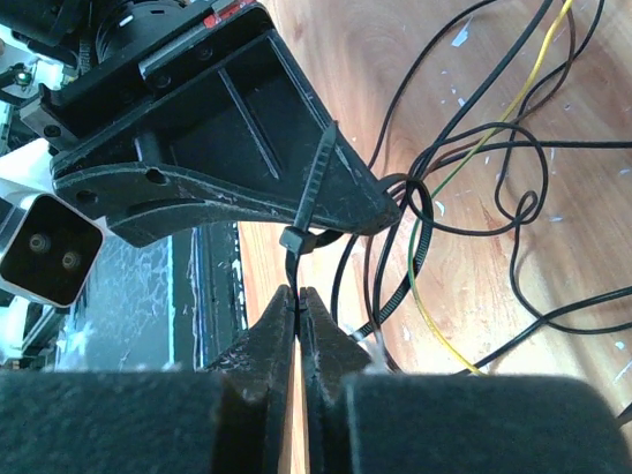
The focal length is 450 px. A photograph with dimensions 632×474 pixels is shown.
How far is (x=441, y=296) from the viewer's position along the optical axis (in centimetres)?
22.5

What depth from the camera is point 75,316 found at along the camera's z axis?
715 mm

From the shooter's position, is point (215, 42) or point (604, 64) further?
point (604, 64)

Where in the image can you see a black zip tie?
[300,240]

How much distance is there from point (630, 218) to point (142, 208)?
0.190 meters

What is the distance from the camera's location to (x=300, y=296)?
13.3 cm

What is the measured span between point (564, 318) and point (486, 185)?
0.072m

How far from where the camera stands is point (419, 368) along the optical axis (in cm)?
22.5

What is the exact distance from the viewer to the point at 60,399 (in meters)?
0.032

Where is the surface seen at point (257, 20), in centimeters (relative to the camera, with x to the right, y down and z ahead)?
(-2.1, -7.6, 15.7)

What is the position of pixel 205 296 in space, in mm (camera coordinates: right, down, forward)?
(-101, 55, 408)

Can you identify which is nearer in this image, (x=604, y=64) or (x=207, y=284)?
(x=604, y=64)

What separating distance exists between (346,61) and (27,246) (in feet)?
0.786

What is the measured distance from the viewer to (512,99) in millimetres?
219

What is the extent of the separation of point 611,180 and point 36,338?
96.0 centimetres

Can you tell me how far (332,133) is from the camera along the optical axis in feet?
0.478

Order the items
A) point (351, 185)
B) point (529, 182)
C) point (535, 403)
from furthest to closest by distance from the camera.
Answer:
1. point (529, 182)
2. point (351, 185)
3. point (535, 403)

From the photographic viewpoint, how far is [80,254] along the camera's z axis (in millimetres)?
208
